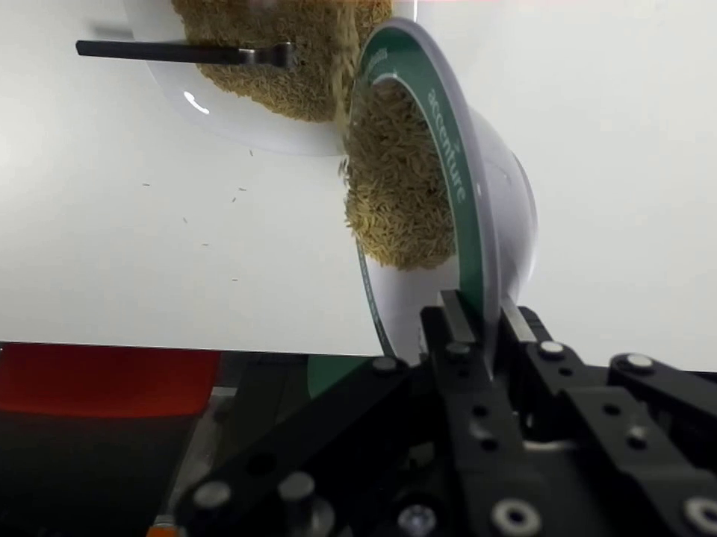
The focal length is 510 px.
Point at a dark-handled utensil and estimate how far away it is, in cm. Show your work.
Pixel: (276, 54)
Opposite edges: (78, 53), (294, 55)
Span in pixels = √((294 − 78)² + (55 − 53)²) = 216 px
Actual span ≈ 15.6 cm
Depth = focal length × actual span ÷ span in pixels = 510 × 15.6 ÷ 216 = 36.8 cm
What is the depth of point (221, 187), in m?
0.53
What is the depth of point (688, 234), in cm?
50.2
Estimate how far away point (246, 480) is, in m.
0.09
